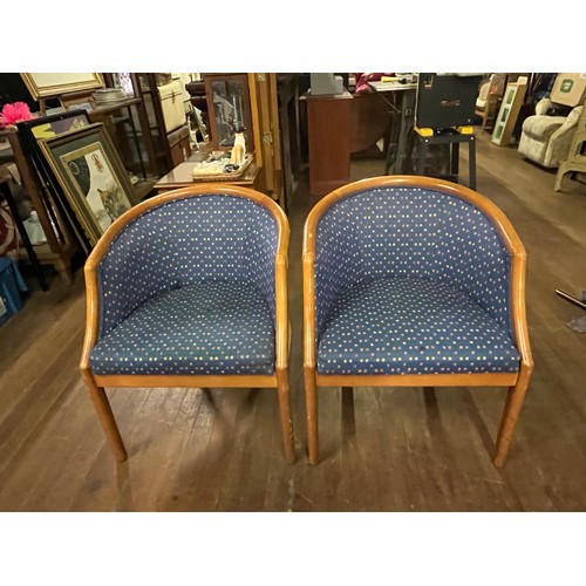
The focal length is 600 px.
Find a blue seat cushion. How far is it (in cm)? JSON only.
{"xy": [411, 332], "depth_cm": 151.9}
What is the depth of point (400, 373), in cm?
149.8
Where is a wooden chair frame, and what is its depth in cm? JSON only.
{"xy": [420, 380], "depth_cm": 151.2}
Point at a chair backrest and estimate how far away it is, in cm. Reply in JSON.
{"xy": [413, 244], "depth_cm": 174.4}
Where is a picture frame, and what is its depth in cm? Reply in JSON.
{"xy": [45, 169], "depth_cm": 253.1}
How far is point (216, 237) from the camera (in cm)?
177.0
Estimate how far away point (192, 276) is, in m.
1.812
